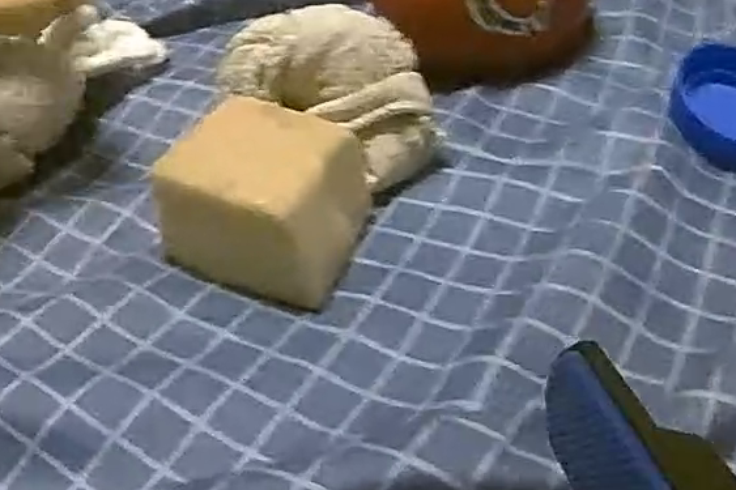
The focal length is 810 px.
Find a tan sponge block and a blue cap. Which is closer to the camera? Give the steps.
Tan sponge block: at (264, 191), depth ~ 18.0 cm
Blue cap: at (728, 103), depth ~ 20.5 cm
Depths: 18.0 < 20.5
Closer to the camera: tan sponge block
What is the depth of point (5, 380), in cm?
17.5
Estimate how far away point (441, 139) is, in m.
0.215
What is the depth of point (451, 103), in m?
0.241
